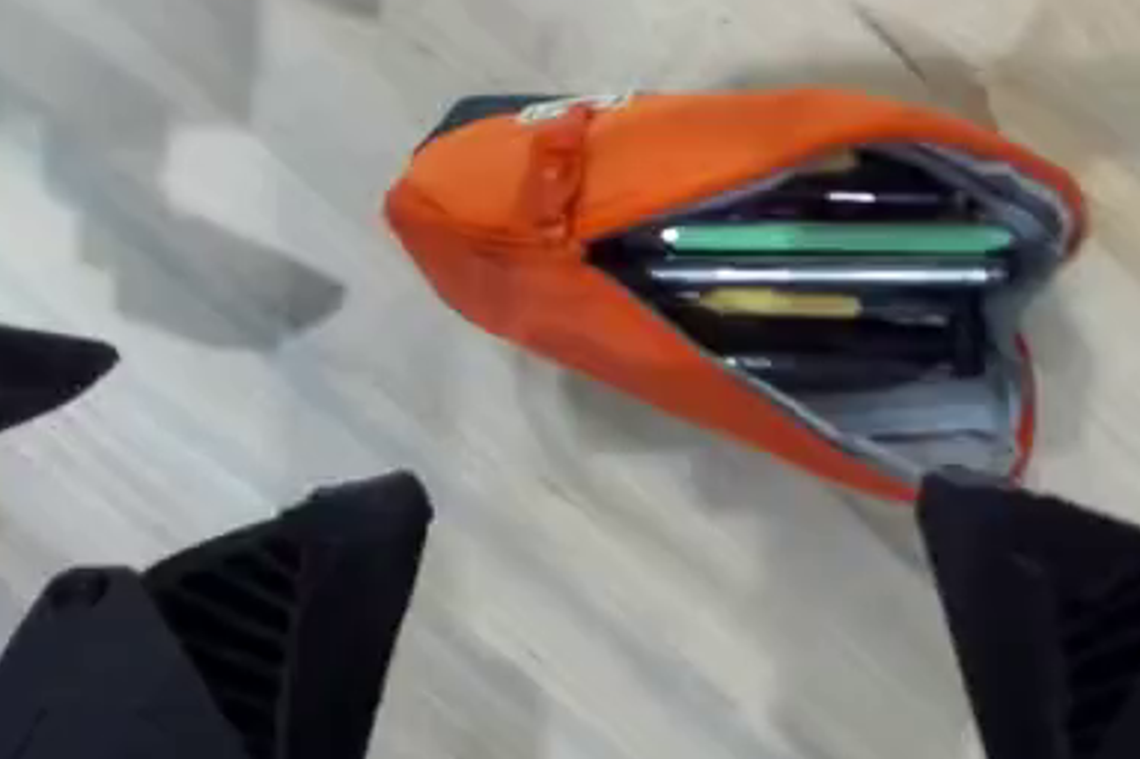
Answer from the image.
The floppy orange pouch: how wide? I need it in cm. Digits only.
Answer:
10.7
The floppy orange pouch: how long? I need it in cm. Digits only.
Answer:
21.5
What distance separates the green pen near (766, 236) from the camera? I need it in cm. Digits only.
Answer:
36.7
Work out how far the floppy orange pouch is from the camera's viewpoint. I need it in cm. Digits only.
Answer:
31.6
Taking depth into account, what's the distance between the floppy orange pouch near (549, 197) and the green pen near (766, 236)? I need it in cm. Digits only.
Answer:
8.5
